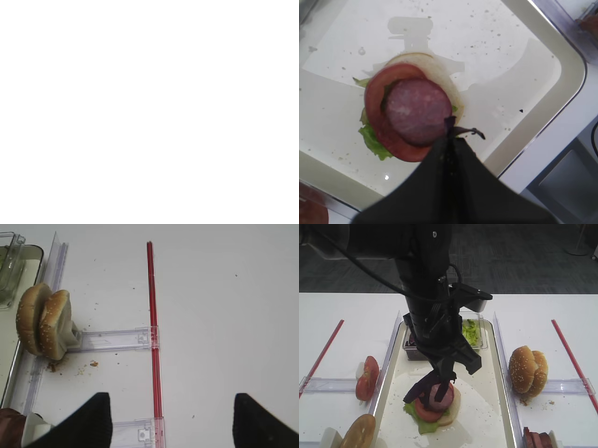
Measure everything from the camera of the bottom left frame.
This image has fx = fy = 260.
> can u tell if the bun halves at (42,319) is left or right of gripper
Left
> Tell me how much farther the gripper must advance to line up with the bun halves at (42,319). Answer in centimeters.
15.9 cm
